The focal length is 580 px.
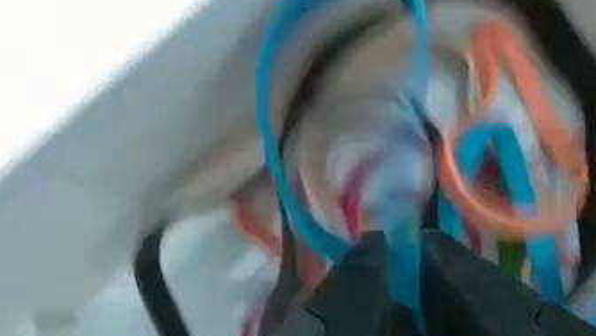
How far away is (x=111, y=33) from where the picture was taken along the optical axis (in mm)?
193

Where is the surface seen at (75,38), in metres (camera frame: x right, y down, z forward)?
(-0.072, -0.043, 0.194)

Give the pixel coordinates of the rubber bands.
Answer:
(486, 168)

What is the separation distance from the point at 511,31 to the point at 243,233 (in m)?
0.097

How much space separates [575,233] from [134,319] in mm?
128

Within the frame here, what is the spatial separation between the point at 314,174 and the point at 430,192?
31mm

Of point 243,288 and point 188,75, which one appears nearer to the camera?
point 188,75

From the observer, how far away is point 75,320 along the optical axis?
175 millimetres

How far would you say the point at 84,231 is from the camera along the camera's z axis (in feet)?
0.451

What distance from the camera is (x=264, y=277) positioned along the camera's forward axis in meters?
0.172

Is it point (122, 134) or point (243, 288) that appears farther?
point (243, 288)

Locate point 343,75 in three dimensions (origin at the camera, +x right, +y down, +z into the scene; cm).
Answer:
(1.3, -2.5, 15.7)

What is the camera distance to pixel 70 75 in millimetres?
192

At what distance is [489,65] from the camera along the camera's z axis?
0.511 feet

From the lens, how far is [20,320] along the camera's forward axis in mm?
148

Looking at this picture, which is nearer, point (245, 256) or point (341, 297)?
point (341, 297)

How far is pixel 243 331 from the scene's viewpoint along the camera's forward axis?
6.72 inches
